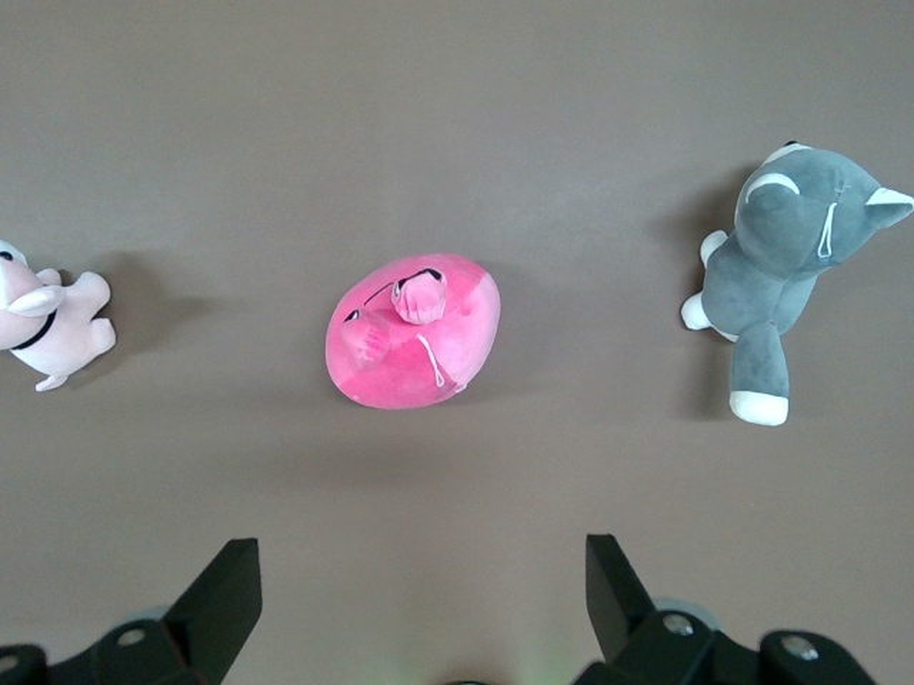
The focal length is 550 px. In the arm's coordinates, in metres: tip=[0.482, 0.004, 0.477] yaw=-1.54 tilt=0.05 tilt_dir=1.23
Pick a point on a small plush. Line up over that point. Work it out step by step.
Small plush: pixel (410, 334)
Going straight down, the gripper lands at: (464, 369)
Error right in the picture: about -0.046 m
Error up in the picture: about 0.036 m
Picture right, in the arm's axes = (cos(yaw), sin(yaw)) = (cos(-1.54), sin(-1.54)) = (0.031, -1.000)
Picture up, in the arm's axes = (-sin(yaw), cos(yaw)) = (1.000, 0.031)
Move = error right * picture right + error up * picture up = -0.046 * (0.031, -1.000) + 0.036 * (1.000, 0.031) = (0.035, 0.047) m
Target = tip + move = (0.482, 0.004) + (0.035, 0.047) = (0.517, 0.051) m
Distance to move = sqrt(0.035^2 + 0.047^2) = 0.059 m
Lined up already (within 0.02 m)? 0.059 >= 0.02, so no
